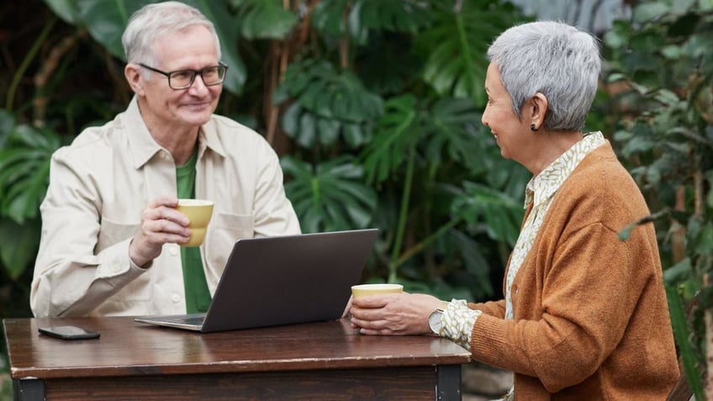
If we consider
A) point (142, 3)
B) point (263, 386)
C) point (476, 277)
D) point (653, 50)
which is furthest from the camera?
point (476, 277)

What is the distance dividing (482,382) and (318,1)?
1701 mm

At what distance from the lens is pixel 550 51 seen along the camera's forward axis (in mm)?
3367

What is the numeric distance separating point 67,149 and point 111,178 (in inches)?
5.1

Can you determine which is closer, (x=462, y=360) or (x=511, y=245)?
(x=462, y=360)

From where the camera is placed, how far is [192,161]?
472 centimetres

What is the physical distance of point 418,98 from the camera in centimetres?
844

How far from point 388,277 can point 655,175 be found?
5.22m

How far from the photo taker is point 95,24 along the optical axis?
22.3 feet

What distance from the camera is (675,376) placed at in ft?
10.9

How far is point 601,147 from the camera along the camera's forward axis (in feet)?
11.2

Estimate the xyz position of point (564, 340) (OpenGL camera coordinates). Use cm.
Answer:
(33, -22, -309)

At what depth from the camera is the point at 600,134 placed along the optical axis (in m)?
3.47

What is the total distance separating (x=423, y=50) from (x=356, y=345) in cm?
463

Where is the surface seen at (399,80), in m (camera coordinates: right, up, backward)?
(0.18, 0.49, -7.97)

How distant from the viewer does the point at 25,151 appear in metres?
7.04

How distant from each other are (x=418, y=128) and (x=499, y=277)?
1.74 meters

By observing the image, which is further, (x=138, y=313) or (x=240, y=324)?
(x=138, y=313)

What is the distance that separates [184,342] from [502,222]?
371 cm

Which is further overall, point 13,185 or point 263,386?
point 13,185

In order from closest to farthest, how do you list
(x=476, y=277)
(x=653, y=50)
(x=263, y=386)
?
(x=263, y=386) → (x=653, y=50) → (x=476, y=277)

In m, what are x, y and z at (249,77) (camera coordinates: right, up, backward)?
(-0.45, 0.52, -8.15)

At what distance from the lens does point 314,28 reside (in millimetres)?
7618
